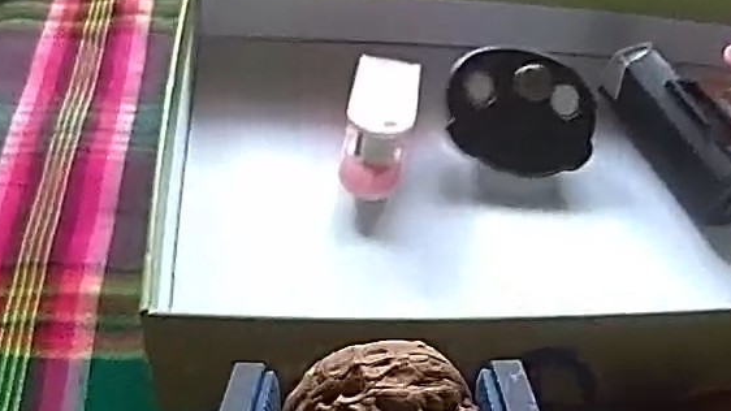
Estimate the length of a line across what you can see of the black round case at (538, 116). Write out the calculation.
Actual span ≈ 4.7 cm
Opposite edges: (443, 103), (595, 124)
Span in pixels = √((595 − 443)² + (124 − 103)²) = 153 px
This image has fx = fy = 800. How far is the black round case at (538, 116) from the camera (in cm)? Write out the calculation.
Distance = focal length × actual span / span in pixels = 800 × 4.7 / 153 = 24.6 cm
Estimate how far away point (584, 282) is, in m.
0.207
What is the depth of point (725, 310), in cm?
15.8
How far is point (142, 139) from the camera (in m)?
0.229
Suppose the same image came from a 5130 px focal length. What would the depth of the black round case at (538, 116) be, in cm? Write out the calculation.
Distance = focal length × actual span / span in pixels = 5130 × 4.7 / 153 = 157.6 cm
